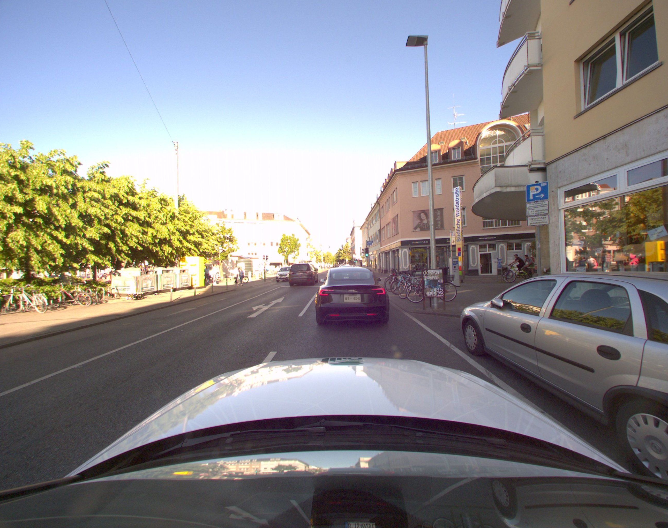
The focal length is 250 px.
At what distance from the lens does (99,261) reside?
12.4m

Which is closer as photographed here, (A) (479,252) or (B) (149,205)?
(B) (149,205)

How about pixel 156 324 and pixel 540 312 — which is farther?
pixel 156 324

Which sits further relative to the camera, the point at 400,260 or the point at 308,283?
the point at 400,260

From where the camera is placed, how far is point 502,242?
75.6 ft

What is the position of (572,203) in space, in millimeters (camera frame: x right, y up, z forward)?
(6741, 1681, 6945)

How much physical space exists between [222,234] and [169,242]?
54.8 ft

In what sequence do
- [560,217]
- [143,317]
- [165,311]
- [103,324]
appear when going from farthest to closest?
[165,311] > [143,317] > [103,324] > [560,217]

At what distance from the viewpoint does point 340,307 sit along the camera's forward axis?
564 cm

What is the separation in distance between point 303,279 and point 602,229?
48.5 feet

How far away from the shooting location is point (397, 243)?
91.4 feet

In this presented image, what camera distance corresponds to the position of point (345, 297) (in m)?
5.67

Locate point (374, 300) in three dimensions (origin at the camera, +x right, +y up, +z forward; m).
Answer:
(0.92, -0.82, 5.65)

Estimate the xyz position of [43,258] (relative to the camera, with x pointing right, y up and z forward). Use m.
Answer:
(-11.80, 0.22, 10.41)

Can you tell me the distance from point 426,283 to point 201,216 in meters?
19.6

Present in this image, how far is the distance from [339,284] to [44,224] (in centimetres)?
1329

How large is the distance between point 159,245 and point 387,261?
27607 millimetres

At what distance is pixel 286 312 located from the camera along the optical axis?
322 inches

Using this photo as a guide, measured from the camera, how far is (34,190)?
1055 centimetres

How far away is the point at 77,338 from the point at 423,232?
2540cm

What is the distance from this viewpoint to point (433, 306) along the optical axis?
7887mm

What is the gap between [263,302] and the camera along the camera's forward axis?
10800 millimetres

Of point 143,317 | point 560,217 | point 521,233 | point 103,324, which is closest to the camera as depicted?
point 560,217
